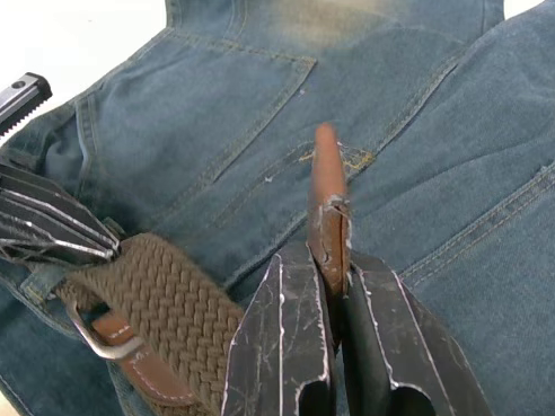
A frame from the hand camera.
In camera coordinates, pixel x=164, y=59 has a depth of 13.8 in.
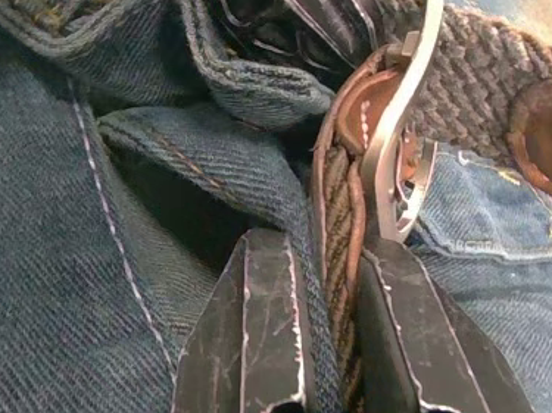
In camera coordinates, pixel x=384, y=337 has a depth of 2.7 in.
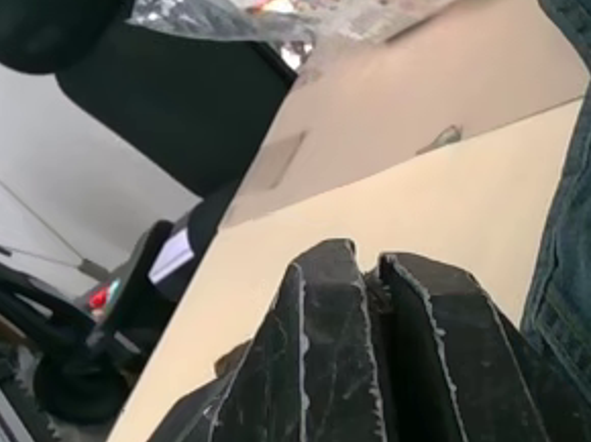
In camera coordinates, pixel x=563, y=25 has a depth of 13.2 in.
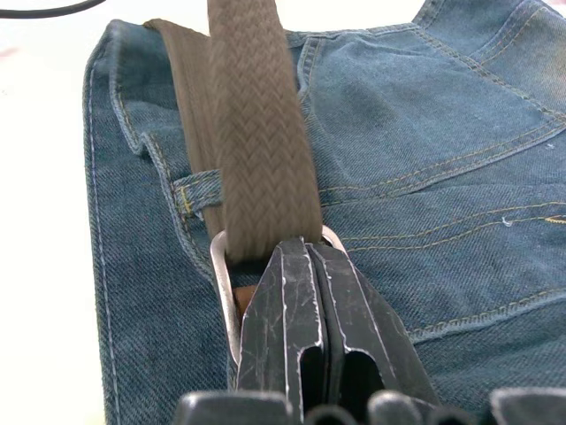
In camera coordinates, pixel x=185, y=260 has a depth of 4.6 in.
